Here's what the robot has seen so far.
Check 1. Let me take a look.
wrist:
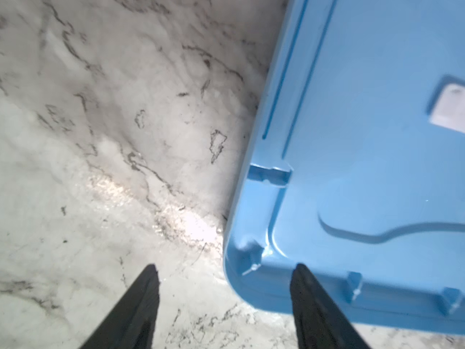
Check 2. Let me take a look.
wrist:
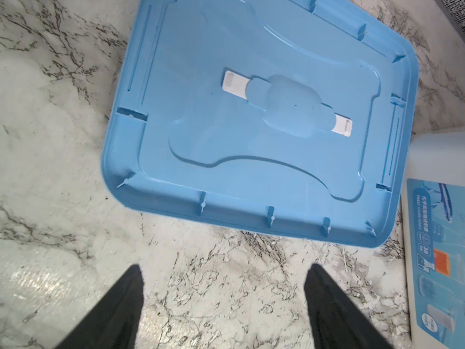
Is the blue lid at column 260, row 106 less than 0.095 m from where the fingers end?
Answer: nope
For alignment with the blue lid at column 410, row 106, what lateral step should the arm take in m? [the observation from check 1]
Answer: right: 0.091 m
